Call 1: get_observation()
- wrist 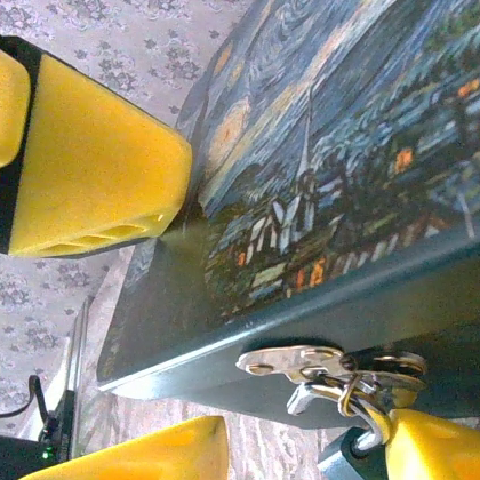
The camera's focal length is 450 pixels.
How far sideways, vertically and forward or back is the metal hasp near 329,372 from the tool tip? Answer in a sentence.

Travel 0.1 inches right, 0.9 inches up and 0.3 inches back.

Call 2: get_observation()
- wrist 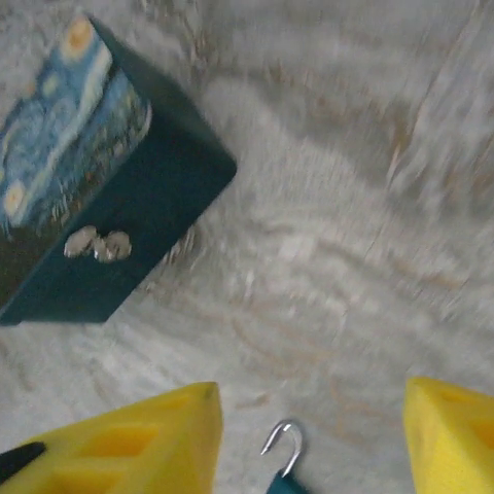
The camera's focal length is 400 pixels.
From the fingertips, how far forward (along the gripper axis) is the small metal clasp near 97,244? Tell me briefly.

5.7 inches.

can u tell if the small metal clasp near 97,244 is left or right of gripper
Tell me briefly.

Confirmed: left.

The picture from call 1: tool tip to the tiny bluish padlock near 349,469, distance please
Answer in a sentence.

The tiny bluish padlock near 349,469 is 0.7 inches away.

